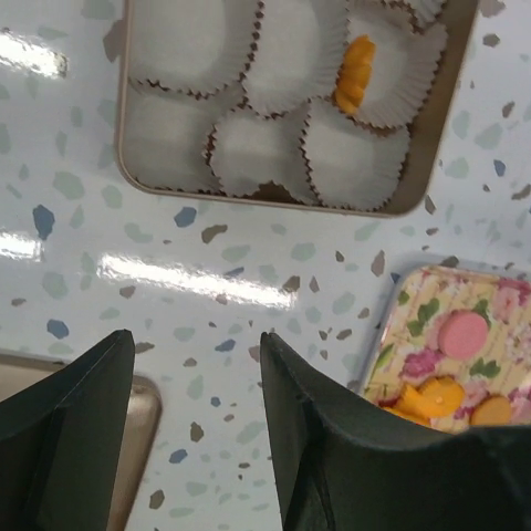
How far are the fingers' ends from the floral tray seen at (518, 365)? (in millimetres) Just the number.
393
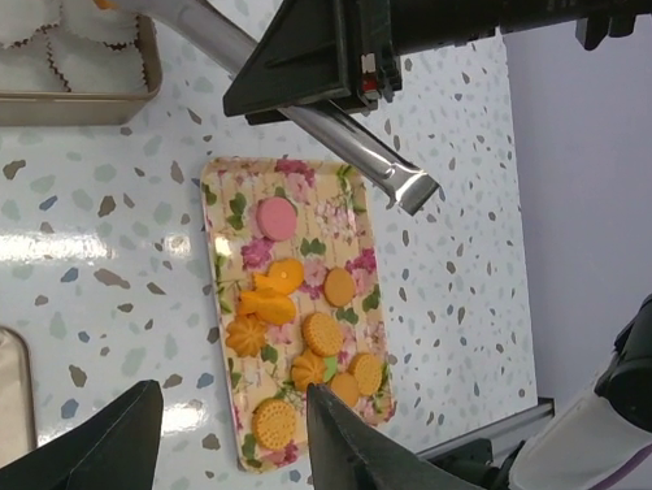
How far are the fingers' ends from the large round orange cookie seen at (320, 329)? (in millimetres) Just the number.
372
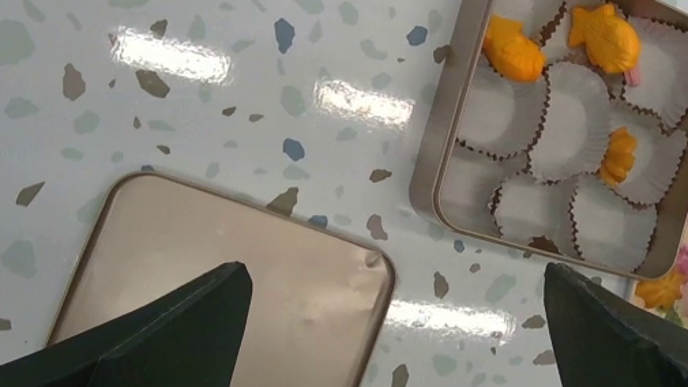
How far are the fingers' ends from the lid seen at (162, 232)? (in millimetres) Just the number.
232
